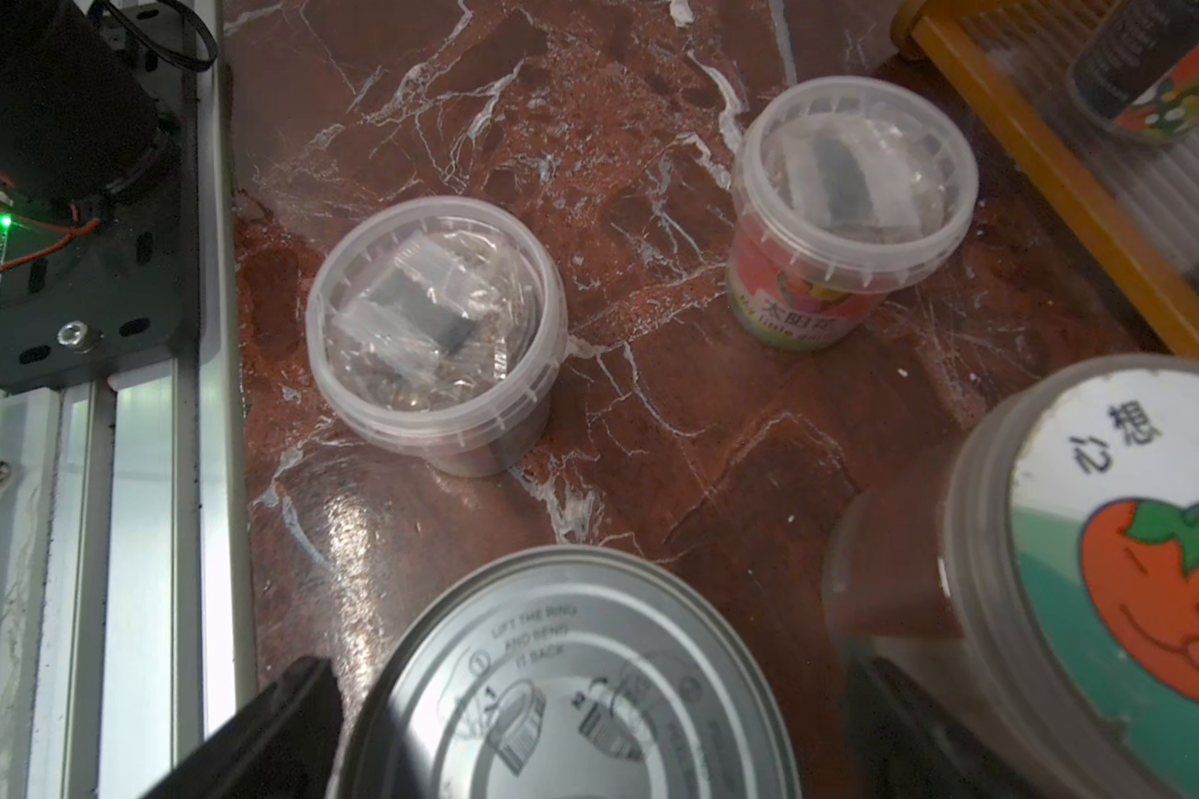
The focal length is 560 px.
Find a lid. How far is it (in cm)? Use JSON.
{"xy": [570, 721], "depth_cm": 9.5}
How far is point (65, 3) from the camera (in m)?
0.20
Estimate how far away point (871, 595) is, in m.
0.14
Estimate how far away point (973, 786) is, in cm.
6.5
